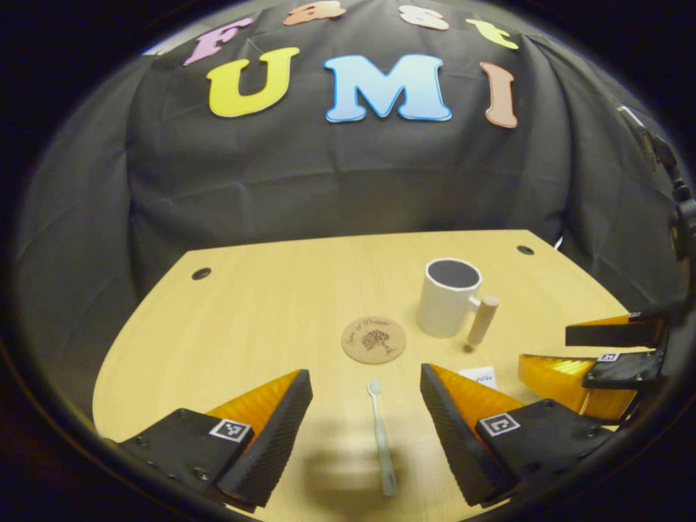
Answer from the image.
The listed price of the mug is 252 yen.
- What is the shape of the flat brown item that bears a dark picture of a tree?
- The flat brown item is round.
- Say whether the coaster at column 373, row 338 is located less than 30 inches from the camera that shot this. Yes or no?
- Yes.
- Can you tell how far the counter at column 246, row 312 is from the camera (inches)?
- 15.0 inches.
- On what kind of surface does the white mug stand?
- The mug stands on a light wood-coloured table.
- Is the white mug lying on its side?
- No, the mug is standing upright.
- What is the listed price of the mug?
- 252 yen
